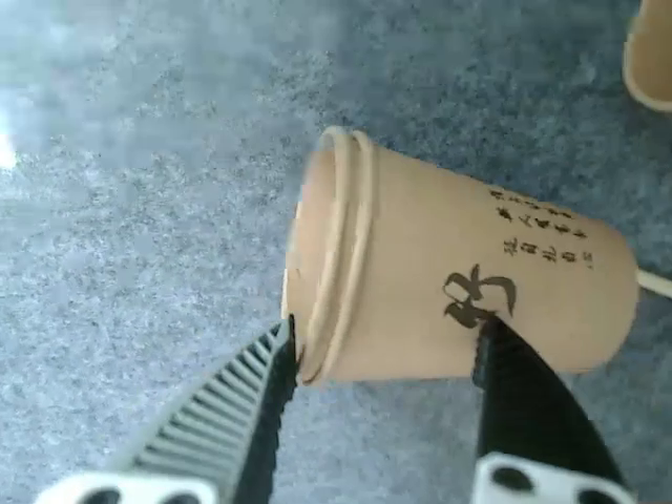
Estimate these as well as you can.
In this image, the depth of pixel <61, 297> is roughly 7.1 in.
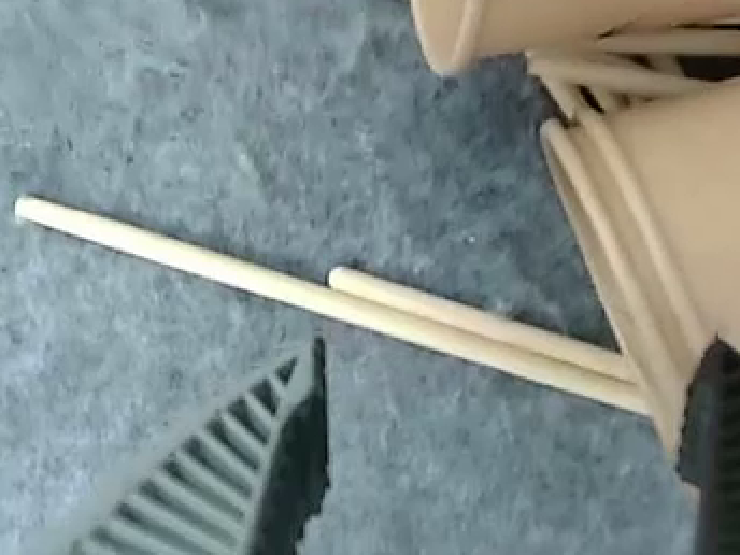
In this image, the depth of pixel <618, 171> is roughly 5.9 in.
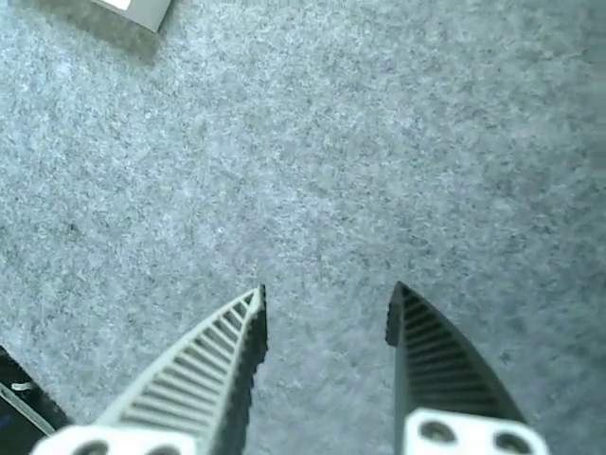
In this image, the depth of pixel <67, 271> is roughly 8.2 in.
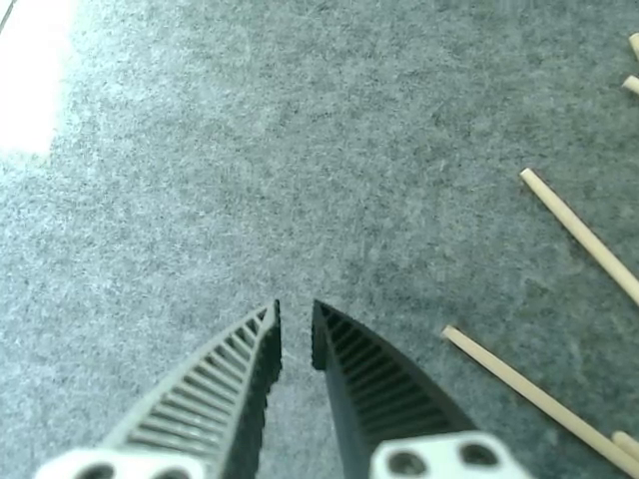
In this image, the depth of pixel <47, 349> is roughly 7.8 in.
